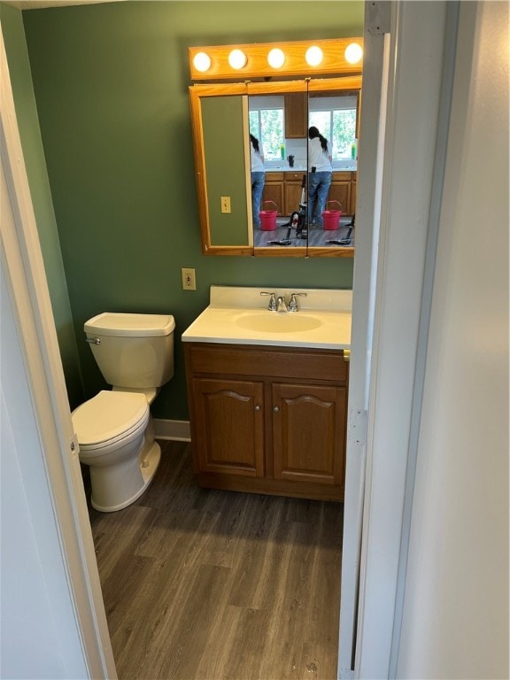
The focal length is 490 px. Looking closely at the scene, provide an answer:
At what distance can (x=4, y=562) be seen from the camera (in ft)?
4.08

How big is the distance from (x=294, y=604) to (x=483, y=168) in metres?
1.72

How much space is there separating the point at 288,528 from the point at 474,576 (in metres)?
1.68

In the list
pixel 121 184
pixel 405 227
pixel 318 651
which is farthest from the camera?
pixel 121 184

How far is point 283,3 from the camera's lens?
6.68ft

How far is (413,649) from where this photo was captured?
1028 mm

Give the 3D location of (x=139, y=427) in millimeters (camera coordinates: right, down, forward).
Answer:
(-533, 402, 2250)

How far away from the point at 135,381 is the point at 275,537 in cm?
104

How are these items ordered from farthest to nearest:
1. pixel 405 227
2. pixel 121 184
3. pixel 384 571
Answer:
1. pixel 121 184
2. pixel 384 571
3. pixel 405 227

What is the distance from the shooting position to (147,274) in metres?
2.60

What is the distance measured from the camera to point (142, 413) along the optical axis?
2.29m

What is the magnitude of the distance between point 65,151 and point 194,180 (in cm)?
68

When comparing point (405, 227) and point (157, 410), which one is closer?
point (405, 227)

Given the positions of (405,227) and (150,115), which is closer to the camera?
(405,227)

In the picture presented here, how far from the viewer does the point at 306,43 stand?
2.04m

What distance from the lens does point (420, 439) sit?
0.98m

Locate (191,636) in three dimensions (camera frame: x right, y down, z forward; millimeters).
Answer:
(-223, 1045, 1722)

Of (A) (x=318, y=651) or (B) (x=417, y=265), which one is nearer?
(B) (x=417, y=265)

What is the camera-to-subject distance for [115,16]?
7.15 ft

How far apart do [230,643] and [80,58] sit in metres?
2.54

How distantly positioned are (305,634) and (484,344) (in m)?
1.52

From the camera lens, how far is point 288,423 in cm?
220

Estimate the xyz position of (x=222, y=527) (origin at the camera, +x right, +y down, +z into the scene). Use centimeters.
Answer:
(-15, 86, 223)
